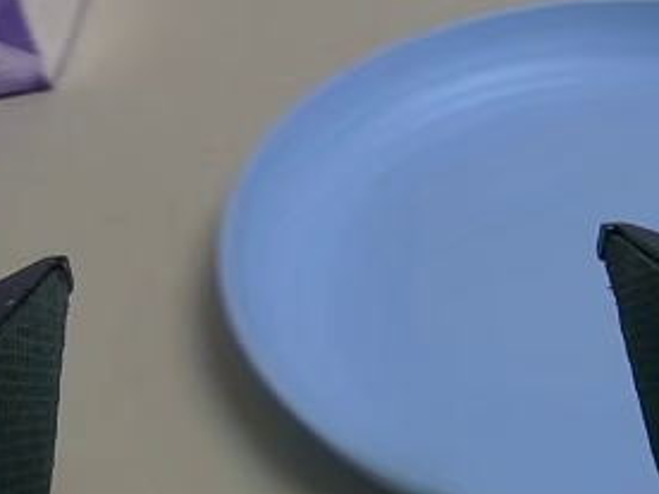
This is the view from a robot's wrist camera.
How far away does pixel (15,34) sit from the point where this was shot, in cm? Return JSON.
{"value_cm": 33.7}

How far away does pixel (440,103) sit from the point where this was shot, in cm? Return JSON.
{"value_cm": 28.4}

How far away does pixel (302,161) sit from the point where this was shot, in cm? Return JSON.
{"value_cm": 26.4}

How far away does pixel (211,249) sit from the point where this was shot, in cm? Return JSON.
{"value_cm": 26.9}

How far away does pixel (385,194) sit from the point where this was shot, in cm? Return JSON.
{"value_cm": 26.4}

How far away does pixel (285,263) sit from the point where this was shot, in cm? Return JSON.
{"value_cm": 24.2}

